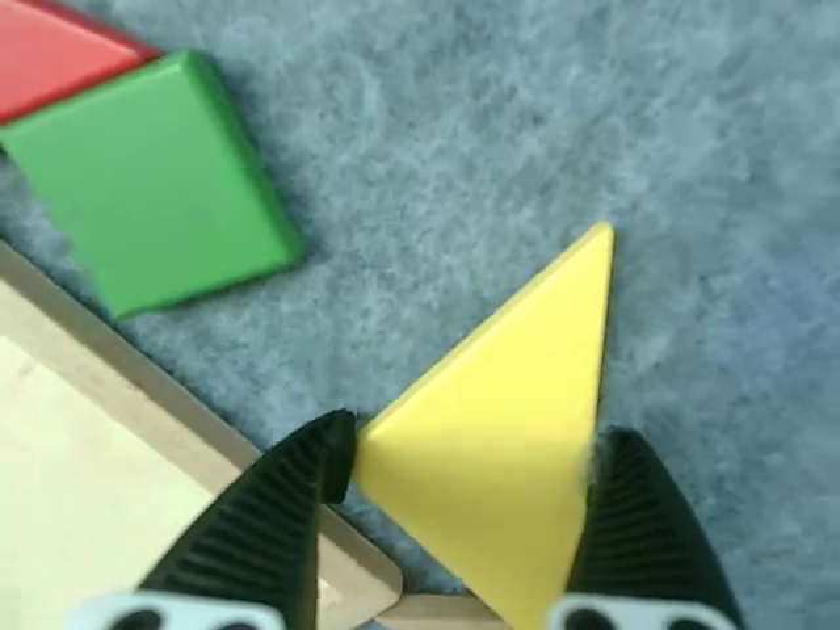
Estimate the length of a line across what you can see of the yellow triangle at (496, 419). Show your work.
Real size: about 3.8 cm
Edges: (389, 407), (593, 430)
Apparent size = sqrt((593 - 389)^2 + (430 - 407)^2) = 205 px
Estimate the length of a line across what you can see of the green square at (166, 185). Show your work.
Real size: about 3.4 cm
Edges: (69, 235), (248, 144)
Apparent size = sqrt((248 - 69)^2 + (235 - 144)^2) = 201 px
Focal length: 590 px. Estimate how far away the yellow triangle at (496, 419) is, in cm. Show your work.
Distance from the camera = focal length * real size / apparent size = 590 * 3.8 / 205 = 10.9 cm
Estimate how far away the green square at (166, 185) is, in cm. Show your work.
Distance from the camera = focal length * real size / apparent size = 590 * 3.4 / 201 = 10.0 cm
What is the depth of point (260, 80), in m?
0.10
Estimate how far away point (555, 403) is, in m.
0.11
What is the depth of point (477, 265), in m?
0.11
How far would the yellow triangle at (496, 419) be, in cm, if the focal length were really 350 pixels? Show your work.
Distance from the camera = focal length * real size / apparent size = 350 * 3.8 / 205 = 6.5 cm
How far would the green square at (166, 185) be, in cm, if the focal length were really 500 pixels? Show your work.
Distance from the camera = focal length * real size / apparent size = 500 * 3.4 / 201 = 8.5 cm
